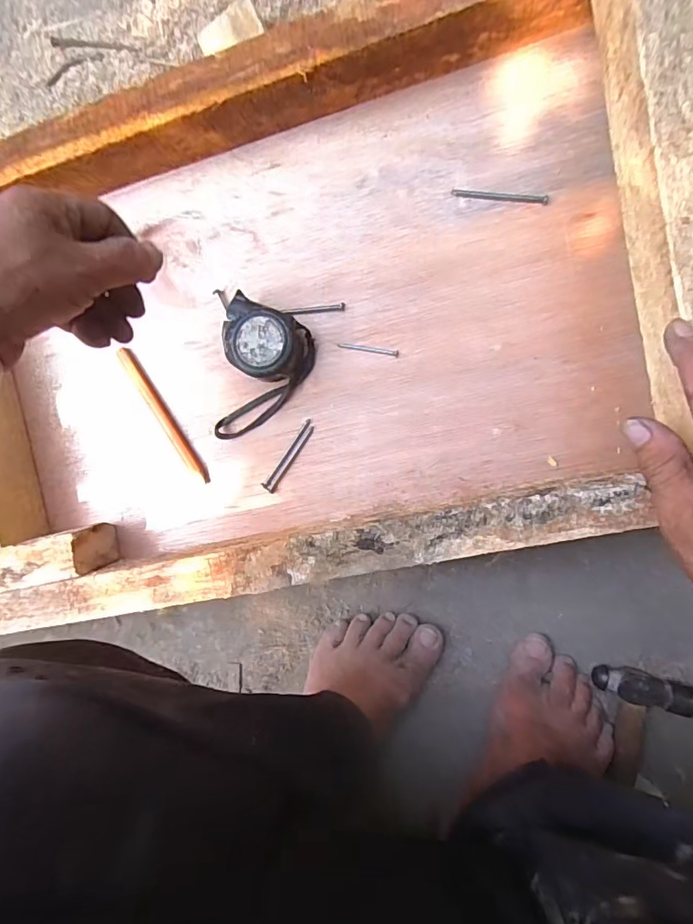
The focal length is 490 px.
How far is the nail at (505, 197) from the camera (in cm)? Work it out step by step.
Edge pixels: (450, 194), (549, 201)
Real size ≈ 7.8 cm
Size in the image = √((549 - 450)² + (201 - 194)²) = 99 px
Distance from the camera = focal length · real size / size in the image = 490 · 7.8 / 99 = 38.6 cm
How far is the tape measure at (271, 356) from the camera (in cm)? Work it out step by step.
Edge pixels: (238, 289), (238, 437)
Real size ≈ 12.5 cm
Size in the image = 437 - 289 = 148 px
Distance from the camera = focal length · real size / size in the image = 490 · 12.5 / 148 = 41.4 cm
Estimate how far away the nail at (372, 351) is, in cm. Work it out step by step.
Edge pixels: (337, 344), (399, 355)
Real size ≈ 5.4 cm
Size in the image = √((399 - 337)² + (355 - 344)²) = 63 px
Distance from the camera = focal length · real size / size in the image = 490 · 5.4 / 63 = 42.0 cm
